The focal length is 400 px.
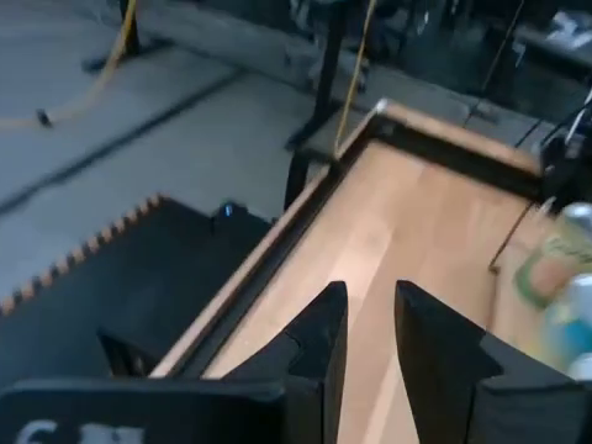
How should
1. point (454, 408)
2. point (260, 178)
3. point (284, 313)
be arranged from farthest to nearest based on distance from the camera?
point (260, 178) > point (284, 313) > point (454, 408)

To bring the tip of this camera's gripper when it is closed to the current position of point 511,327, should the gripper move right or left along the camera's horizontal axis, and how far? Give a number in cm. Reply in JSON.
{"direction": "right", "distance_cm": 19.5}

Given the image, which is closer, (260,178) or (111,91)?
(260,178)

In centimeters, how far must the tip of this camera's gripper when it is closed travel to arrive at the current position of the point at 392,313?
34.2

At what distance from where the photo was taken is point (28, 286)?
53.30 inches

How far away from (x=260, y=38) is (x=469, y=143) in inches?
125.68

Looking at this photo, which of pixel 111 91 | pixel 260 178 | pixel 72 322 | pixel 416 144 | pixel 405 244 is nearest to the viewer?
pixel 405 244

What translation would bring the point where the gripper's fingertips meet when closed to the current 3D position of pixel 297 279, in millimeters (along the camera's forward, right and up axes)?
(339, -17, -44)

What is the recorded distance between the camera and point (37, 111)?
7.217 ft

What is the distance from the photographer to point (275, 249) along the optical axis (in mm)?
461

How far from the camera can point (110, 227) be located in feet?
5.197

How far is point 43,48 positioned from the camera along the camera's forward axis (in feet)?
9.055

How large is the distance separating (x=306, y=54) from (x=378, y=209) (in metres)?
2.910

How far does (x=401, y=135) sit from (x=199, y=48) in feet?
9.411

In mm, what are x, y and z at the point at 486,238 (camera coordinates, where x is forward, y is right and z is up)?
(546, 272, -24)

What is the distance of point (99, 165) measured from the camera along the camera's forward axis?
1.949 m

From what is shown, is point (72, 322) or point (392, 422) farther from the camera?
point (72, 322)

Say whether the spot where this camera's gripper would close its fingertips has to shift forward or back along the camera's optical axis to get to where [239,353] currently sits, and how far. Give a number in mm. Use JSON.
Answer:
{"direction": "forward", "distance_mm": 266}

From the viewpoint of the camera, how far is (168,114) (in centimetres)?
237.7

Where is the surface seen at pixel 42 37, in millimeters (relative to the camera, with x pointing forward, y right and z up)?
(2881, -1722, 1259)

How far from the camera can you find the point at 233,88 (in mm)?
2743

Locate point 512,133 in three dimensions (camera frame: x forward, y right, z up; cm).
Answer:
(274.7, 156.0, 63.7)

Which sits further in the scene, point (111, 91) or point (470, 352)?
point (111, 91)

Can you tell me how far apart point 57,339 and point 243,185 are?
3.392 ft

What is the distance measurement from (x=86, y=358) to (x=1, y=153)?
126.0 centimetres

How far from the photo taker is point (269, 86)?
2843mm

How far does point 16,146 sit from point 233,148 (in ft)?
3.263
